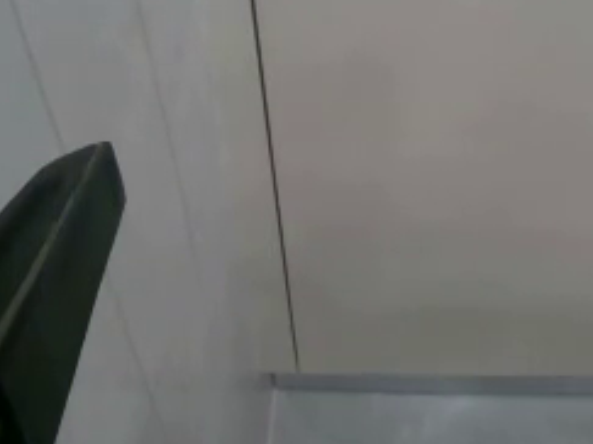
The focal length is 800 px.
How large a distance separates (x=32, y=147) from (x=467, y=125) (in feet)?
1.076

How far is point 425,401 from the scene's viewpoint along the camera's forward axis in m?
0.806

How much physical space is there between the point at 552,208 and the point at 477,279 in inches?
3.63

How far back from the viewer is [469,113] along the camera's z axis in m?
0.494

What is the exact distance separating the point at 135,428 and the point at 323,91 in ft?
0.769

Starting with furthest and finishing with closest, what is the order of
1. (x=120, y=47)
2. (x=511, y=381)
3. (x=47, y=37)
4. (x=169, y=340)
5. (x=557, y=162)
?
(x=511, y=381) > (x=557, y=162) > (x=169, y=340) > (x=120, y=47) > (x=47, y=37)

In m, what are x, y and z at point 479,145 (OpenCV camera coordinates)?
(0.121, -0.051, 0.514)

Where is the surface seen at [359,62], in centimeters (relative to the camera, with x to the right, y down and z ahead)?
(3.9, -9.6, 47.0)

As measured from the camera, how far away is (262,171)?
21.13 inches

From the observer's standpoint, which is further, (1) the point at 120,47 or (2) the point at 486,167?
(2) the point at 486,167

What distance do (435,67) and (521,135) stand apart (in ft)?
0.264

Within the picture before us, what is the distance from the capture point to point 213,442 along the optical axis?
51.7 cm

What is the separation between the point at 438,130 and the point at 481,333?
0.754 feet

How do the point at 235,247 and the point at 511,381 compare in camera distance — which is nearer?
the point at 235,247

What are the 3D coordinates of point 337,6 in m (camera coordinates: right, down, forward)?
(0.024, -0.122, 0.443)

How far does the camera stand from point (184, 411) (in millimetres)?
433

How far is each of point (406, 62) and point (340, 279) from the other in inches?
8.24

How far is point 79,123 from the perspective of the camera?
10.62 inches

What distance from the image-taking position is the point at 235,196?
0.555m

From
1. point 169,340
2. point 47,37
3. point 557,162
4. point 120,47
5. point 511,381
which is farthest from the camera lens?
point 511,381

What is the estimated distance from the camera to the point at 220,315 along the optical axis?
539mm

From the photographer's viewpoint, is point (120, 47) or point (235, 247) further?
point (235, 247)

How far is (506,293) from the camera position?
24.61 inches
